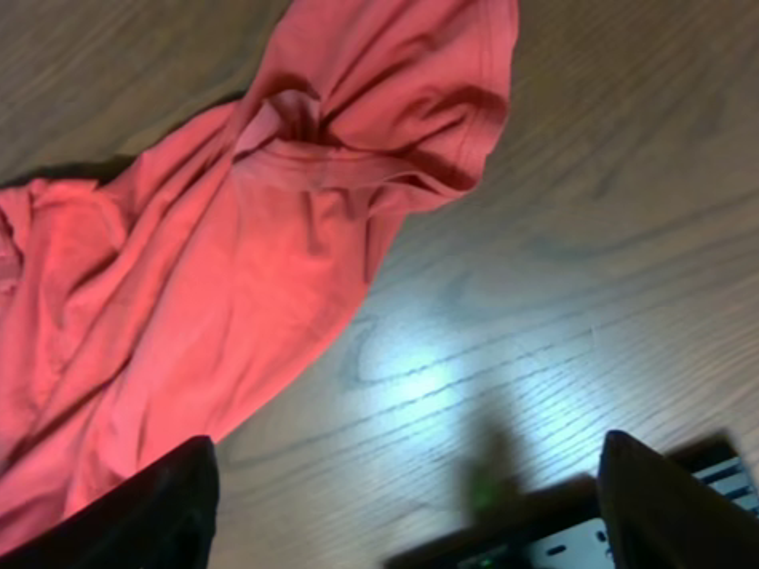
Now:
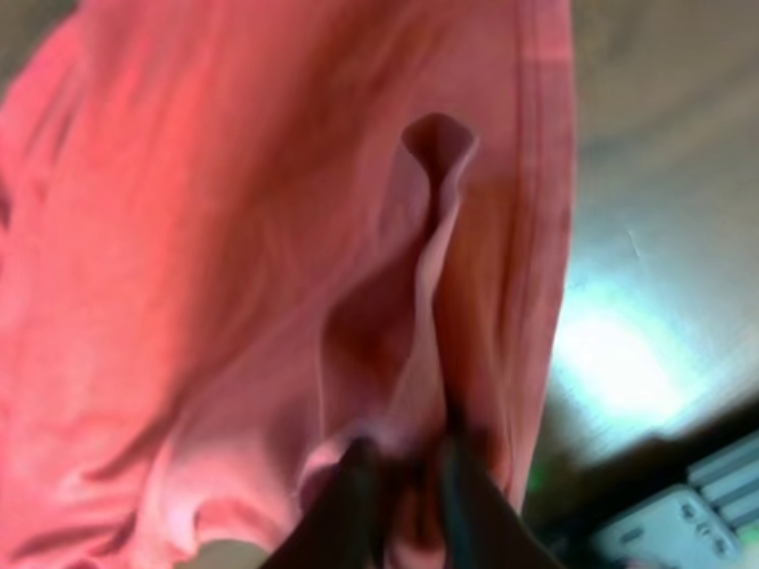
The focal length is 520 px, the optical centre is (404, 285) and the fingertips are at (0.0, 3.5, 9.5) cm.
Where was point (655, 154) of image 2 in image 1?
[614, 265]
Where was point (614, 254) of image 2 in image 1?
[575, 330]
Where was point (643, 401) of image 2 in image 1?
[581, 446]
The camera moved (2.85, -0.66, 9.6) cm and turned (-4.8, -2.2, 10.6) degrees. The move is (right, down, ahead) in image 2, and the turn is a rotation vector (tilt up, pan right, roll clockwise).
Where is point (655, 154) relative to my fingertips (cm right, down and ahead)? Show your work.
In image 1: (614, 265)
Lens distortion: small
Without the rotation = (614, 265) rotated by (4.8, 2.2, -10.6) degrees = (628, 179)
Shift in x = 628 - 655 = -27 px
Pixels from centre = 628 - 404 = 224 px
Depth = (focal length × move right - pixels from centre × move ahead) / shift = (520 × 2.85 - 224 × 9.6) / (-27) = (1482 - 2150.4) / (-27) = -668.4 / (-27) = 24.8 cm
Right of the camera = (x - centre x) × depth / focal length = (655 - 404) × 24.8 / 520 = 12.0 cm
Down from the camera = (y - centre y) × depth / focal length = (154 - 285) × 24.8 / 520 = -6.2 cm
Offset = (right, down, depth) - fingertips = (12.0, -6.2, 24.8) - (0.0, 3.5, 9.5) = (12.0, -9.7, 15.3) cm
Between the fingers? no
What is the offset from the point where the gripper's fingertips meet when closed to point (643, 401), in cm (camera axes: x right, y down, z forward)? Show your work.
In image 1: (581, 446)
Lens distortion: small
Without the rotation = (581, 446) rotated by (4.8, 2.2, -10.6) degrees = (622, 365)
Shift in y = 365 - 401 = -36 px
Pixels from centre = 365 - 285 = 80 px
Depth = (focal length × move down - pixels from centre × move ahead) / shift = (520 × (-0.66) - 80 × 9.6) / (-36) = (-343.2 - 768) / (-36) = -1111.2 / (-36) = 30.9 cm
Right of the camera = (x - centre x) × depth / focal length = (643 - 404) × 30.9 / 520 = 14.2 cm
Down from the camera = (y - centre y) × depth / focal length = (401 - 285) × 30.9 / 520 = 6.9 cm
Offset = (right, down, depth) - fingertips = (14.2, 6.9, 30.9) - (0.0, 3.5, 9.5) = (14.2, 3.4, 21.4) cm
Between the fingers? no
